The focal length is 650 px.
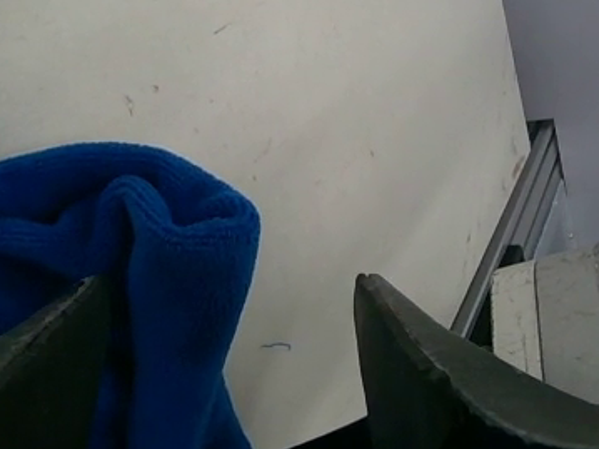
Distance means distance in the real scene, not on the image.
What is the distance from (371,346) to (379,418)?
0.014m

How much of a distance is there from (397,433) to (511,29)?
2.097 feet

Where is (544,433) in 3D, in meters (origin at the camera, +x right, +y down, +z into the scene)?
(0.024, 0.021, 0.067)

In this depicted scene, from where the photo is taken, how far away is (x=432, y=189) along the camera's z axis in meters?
0.457

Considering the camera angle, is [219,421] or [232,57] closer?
[219,421]

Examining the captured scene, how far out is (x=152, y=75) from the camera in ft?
0.778

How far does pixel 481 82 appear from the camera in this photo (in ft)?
1.773

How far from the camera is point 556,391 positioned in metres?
0.087

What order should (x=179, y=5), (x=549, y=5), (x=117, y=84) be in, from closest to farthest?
(x=117, y=84)
(x=179, y=5)
(x=549, y=5)

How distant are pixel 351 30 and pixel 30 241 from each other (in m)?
0.243

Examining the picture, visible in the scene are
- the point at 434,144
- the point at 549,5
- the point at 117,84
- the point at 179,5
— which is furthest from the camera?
the point at 549,5

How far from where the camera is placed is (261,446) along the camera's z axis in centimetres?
29.5

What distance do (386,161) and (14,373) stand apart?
0.327 metres

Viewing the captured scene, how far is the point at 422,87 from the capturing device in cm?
44.4

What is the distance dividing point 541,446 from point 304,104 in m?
0.276

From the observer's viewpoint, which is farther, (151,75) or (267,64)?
(267,64)

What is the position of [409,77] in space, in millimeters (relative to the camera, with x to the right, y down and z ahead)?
(72, -97, 425)

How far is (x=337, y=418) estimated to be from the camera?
13.76 inches

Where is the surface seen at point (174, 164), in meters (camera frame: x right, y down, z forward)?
(-0.034, -0.017, 0.177)

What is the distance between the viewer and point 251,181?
287 mm

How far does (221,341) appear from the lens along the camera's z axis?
0.584 ft

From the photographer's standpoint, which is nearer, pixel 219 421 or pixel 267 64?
pixel 219 421
